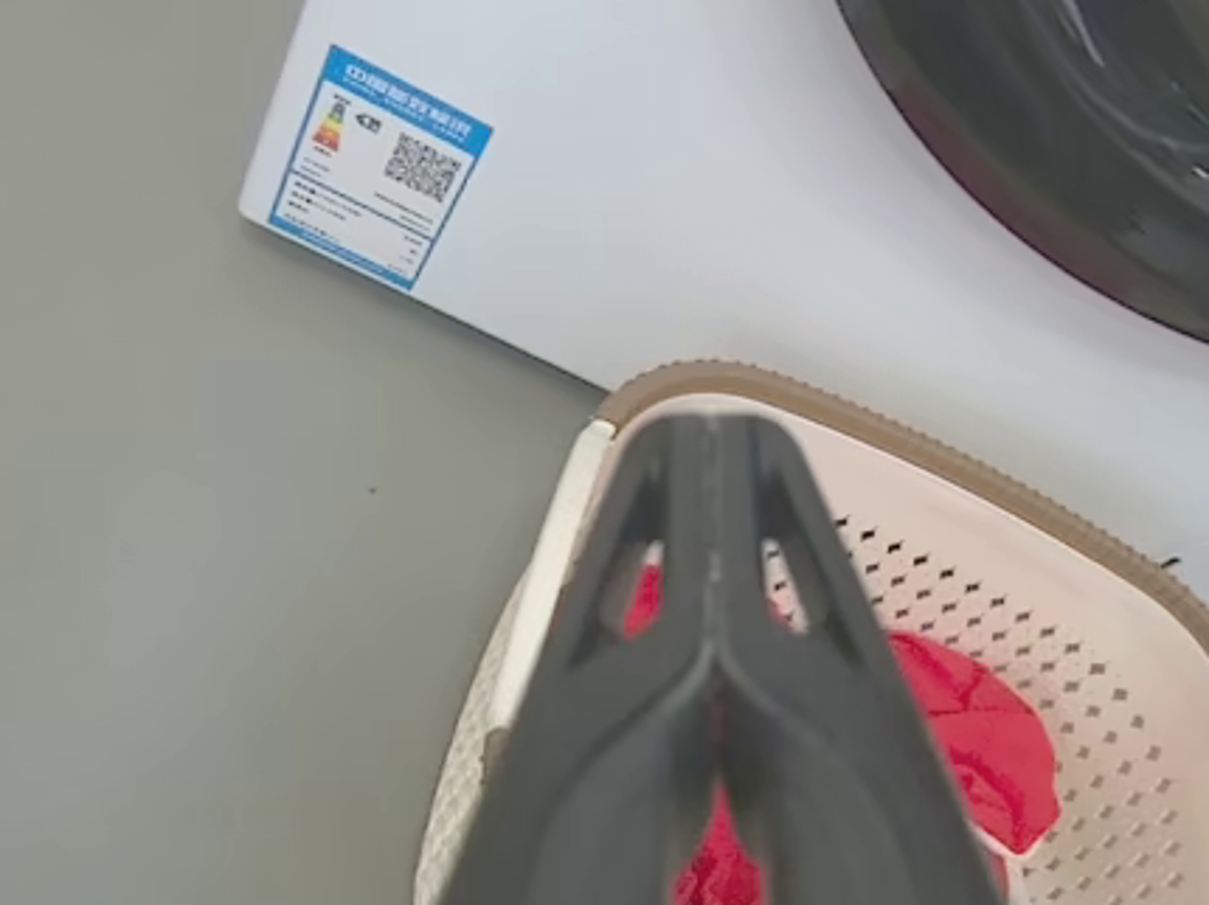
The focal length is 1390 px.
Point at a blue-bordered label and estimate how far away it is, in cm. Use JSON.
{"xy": [392, 147], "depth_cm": 55.4}
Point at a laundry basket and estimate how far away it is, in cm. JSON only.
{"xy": [1005, 577], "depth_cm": 54.6}
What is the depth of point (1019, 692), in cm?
56.7
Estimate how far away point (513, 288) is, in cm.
59.1
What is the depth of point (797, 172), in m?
0.513
